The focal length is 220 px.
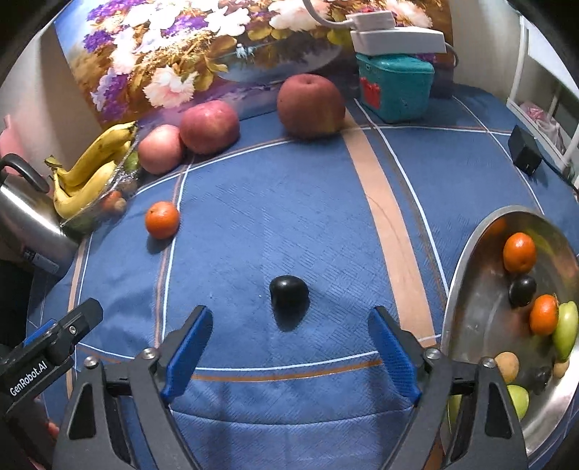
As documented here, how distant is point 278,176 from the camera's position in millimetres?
211

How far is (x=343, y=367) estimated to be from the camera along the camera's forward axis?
13.0 centimetres

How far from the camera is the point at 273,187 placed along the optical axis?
8.11 inches

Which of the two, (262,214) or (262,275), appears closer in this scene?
(262,275)

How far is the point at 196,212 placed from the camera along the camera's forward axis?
0.708ft

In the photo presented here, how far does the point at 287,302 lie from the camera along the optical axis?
0.471 feet

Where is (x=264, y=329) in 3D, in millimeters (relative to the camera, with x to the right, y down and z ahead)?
(-17, 59, 153)

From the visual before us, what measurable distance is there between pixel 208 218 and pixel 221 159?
0.283 feet

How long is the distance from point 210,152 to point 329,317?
233mm

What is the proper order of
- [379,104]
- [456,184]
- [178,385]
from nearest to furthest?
1. [178,385]
2. [456,184]
3. [379,104]

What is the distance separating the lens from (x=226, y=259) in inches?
7.24

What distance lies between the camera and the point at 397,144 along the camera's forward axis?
0.660ft

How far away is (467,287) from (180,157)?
0.346 metres

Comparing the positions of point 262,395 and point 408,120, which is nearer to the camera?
point 262,395

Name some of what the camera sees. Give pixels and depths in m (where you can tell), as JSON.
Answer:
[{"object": "small black fruit", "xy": [288, 292], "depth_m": 0.142}, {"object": "black adapter", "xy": [525, 154]}, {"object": "orange", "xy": [162, 219], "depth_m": 0.193}, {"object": "steel bowl", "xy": [467, 289], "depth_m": 0.123}, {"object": "teal box", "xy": [394, 87], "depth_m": 0.177}]

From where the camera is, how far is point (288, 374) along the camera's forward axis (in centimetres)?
13.6

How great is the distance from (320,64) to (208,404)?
39.2 cm

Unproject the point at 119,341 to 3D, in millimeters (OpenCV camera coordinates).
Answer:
(-180, 99, 170)
